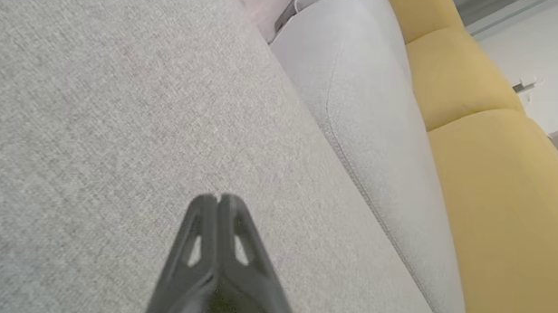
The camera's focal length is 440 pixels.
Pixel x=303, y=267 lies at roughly twenty-five centimetres from the camera.
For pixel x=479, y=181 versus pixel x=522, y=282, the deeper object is pixel x=479, y=181.
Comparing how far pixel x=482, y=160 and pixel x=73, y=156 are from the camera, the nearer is pixel x=73, y=156.
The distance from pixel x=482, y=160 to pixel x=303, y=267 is one hundred thirty centimetres.
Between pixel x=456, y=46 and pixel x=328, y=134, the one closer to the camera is pixel x=328, y=134.
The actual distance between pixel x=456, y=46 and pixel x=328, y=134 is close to one hundred ninety-two centimetres.
